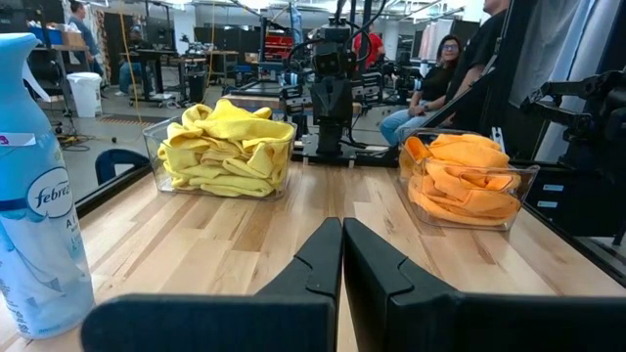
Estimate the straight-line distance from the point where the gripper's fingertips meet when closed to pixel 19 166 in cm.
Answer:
25.0

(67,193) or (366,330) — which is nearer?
(366,330)

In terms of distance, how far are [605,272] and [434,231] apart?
0.213m

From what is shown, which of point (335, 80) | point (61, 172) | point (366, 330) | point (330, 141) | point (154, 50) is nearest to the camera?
point (366, 330)

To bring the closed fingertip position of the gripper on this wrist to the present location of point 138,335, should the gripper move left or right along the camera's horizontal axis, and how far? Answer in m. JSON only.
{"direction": "left", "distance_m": 0.030}

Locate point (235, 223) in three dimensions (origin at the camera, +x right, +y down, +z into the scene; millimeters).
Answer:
(-120, 67, 475)

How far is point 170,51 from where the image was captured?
4.215 m

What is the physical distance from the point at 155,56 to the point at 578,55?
467.5 centimetres

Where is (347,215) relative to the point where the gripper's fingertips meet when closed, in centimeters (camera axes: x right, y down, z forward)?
(4.3, 4.1, 41.0)

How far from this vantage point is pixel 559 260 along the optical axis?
16.88 inches

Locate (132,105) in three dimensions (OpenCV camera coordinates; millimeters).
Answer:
(-2728, -1103, 4697)

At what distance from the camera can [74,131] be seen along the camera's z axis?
374.6 centimetres

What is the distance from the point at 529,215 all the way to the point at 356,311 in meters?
0.599

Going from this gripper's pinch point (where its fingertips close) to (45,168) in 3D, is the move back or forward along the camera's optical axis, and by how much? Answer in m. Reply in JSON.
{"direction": "forward", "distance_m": 0.127}

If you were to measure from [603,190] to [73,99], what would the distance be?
208.48 inches

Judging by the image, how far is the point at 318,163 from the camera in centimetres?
75.9

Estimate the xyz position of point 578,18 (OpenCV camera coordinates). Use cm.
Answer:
(60.2, -36.8, 71.7)

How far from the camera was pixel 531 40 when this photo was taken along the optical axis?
68.8 centimetres

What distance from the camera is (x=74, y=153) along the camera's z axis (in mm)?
3221

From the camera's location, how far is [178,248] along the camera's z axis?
0.408m

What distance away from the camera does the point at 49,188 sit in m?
0.242

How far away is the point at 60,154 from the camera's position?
25.3 cm

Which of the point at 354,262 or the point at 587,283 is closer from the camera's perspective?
the point at 354,262

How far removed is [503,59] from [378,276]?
0.773m

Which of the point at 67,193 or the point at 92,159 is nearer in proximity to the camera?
the point at 67,193

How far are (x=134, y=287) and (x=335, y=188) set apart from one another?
1.253 feet

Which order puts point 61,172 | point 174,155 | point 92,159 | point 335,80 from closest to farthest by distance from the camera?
point 61,172, point 174,155, point 335,80, point 92,159
